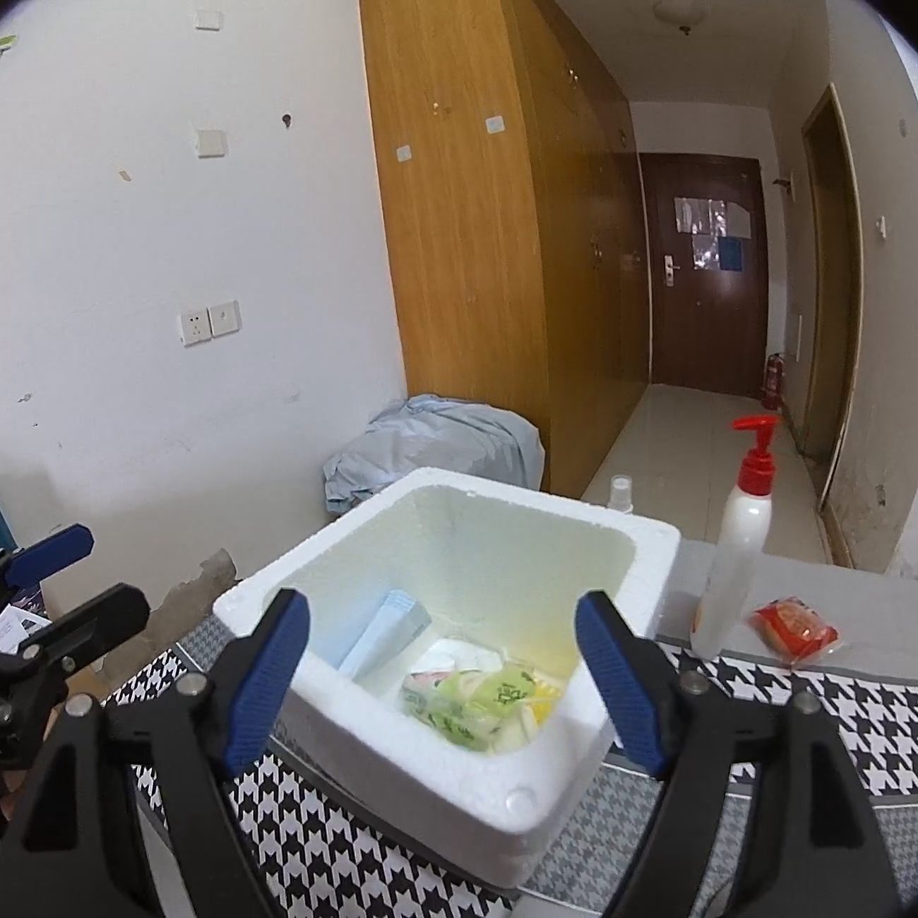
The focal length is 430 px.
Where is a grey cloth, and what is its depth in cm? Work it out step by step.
Location: (426, 431)
Endpoints: (329, 460), (538, 434)
Size in the image = √((538 - 329)² + (460 - 434)²) = 211 px
Physical size ≈ 68.7 cm
Distance from the camera = focal length · physical size / size in the image = 430 · 68.7 / 211 = 140.0 cm
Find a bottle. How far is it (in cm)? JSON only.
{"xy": [744, 527], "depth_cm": 24.1}
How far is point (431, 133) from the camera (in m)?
1.122
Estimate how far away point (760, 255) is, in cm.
236.3
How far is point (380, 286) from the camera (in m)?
1.453
